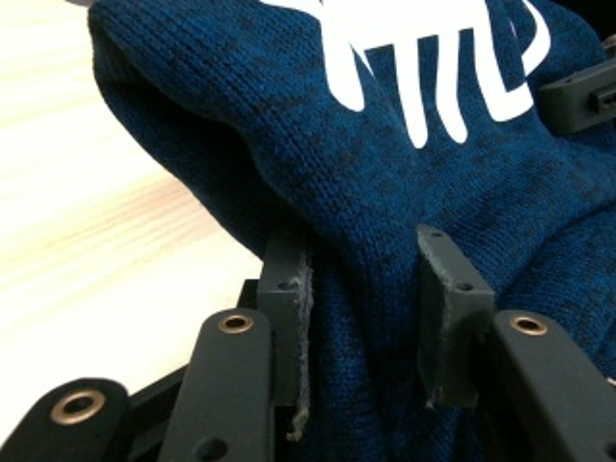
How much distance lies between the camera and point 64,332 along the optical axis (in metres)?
0.18

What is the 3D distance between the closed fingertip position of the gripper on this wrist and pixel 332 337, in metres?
0.03

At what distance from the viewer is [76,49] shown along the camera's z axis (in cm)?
28.6

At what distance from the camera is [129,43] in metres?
0.07

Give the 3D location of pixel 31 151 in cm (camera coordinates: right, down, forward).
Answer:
(-15.0, -4.4, 23.0)

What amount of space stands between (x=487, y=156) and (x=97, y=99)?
23.8 centimetres

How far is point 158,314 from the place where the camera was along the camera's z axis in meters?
0.20

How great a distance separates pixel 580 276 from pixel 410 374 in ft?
0.20

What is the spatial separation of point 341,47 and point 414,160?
0.03m

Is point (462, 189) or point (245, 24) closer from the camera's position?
point (245, 24)

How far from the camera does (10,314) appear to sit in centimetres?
18.2

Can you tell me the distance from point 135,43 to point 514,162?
0.13 metres

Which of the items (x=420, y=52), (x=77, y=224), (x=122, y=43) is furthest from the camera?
(x=77, y=224)

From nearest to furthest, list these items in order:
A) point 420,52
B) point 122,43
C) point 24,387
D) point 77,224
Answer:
point 122,43 → point 420,52 → point 24,387 → point 77,224

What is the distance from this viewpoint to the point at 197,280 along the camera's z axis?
0.706ft

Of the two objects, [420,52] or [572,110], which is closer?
[420,52]

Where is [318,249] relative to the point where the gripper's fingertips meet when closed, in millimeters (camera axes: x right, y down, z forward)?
(-10, -3, -18)

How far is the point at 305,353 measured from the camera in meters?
0.08

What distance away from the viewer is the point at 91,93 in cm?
26.7

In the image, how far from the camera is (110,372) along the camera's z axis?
180mm

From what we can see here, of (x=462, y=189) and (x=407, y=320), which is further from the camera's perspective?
(x=462, y=189)

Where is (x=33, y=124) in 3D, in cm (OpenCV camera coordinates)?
(-15.6, -6.1, 24.1)

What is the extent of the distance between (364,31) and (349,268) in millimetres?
62

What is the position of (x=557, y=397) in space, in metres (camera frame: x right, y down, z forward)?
(0.031, 0.021, 0.051)

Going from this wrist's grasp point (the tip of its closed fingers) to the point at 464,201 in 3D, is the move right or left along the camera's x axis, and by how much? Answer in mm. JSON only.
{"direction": "right", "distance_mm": 35}

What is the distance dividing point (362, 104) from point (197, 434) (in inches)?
2.80

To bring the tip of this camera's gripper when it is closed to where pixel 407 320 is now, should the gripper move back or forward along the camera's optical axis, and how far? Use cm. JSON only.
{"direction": "back", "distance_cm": 2.5}
